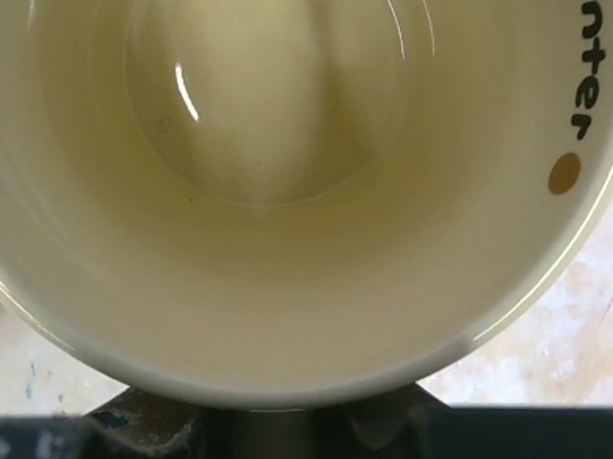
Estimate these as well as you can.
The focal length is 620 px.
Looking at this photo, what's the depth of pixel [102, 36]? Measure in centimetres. ~12.2 centimetres
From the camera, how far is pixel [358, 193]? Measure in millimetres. ~134 millimetres
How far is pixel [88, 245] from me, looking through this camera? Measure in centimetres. ~9.2 centimetres
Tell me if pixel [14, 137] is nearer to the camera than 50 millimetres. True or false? false
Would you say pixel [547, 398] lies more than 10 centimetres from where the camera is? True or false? true
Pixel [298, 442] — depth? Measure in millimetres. ~92 millimetres
